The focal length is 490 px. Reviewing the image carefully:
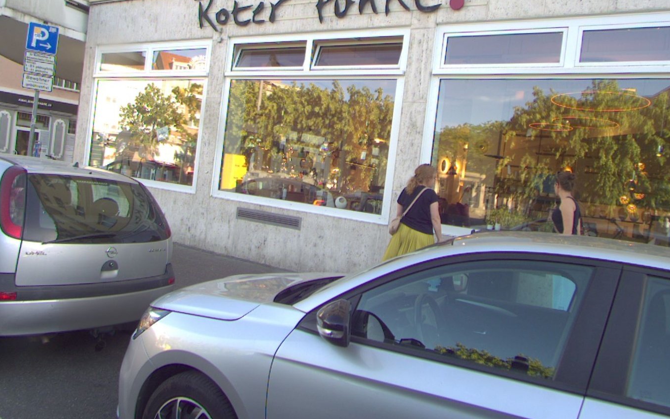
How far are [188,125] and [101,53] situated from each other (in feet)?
19.6

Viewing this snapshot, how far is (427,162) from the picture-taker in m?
6.43

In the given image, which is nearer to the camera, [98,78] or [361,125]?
[98,78]

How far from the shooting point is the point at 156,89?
36.9ft

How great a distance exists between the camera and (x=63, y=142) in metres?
25.4

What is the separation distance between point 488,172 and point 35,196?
31.9 feet

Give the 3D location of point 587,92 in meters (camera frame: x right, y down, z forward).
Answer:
(3.22, -1.44, 6.26)

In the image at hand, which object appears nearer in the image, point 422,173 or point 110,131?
point 422,173

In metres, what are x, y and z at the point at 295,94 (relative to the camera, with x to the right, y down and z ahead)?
(-1.25, -3.51, 15.27)

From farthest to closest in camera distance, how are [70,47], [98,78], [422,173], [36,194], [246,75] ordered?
[70,47] > [98,78] > [246,75] > [422,173] > [36,194]

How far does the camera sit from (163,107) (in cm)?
1149

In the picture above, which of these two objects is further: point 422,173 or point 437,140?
point 437,140

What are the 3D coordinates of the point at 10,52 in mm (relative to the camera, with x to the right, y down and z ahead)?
(-8366, -3881, 12347)

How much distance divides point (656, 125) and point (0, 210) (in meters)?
13.3

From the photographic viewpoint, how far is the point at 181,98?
15147mm

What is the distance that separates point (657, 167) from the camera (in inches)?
590

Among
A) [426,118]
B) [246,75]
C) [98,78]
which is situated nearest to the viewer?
[426,118]

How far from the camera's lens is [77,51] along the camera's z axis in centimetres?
1089

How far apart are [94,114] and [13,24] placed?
2.16 m

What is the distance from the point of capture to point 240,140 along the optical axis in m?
8.58

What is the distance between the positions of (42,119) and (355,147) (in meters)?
21.5

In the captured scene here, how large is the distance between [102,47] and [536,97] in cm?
869

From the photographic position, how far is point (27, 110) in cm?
2424
